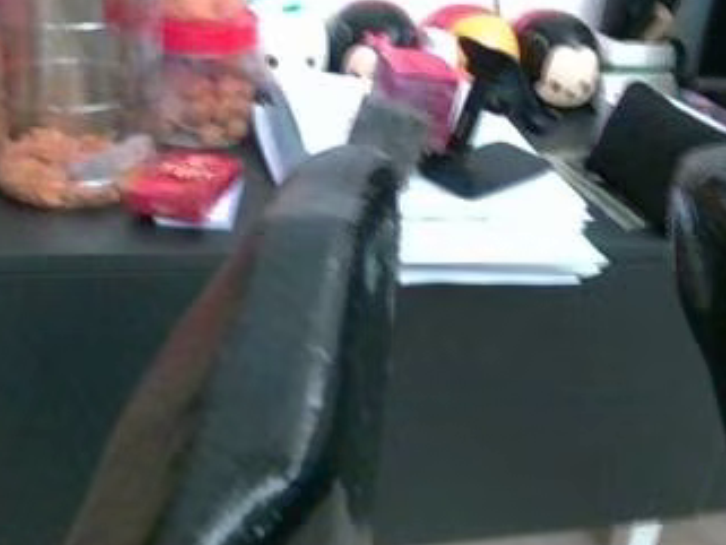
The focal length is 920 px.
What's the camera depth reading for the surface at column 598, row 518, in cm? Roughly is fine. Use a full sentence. From where the picture was taken, the surface at column 598, row 518 is about 89 centimetres away.
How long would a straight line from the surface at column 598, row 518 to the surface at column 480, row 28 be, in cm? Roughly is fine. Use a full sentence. The vector from the surface at column 598, row 518 to the surface at column 480, row 28 has a length of 50 centimetres.
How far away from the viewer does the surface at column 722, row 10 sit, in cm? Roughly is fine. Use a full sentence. Judging by eye, the surface at column 722, row 10 is 92 centimetres from the camera.
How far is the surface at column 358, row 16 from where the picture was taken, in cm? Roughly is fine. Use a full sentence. The camera sees the surface at column 358, row 16 at a depth of 93 centimetres.
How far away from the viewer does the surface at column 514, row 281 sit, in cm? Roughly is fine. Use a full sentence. The distance between the lens and the surface at column 514, row 281 is 70 centimetres.
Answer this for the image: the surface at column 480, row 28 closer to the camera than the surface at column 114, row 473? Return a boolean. False
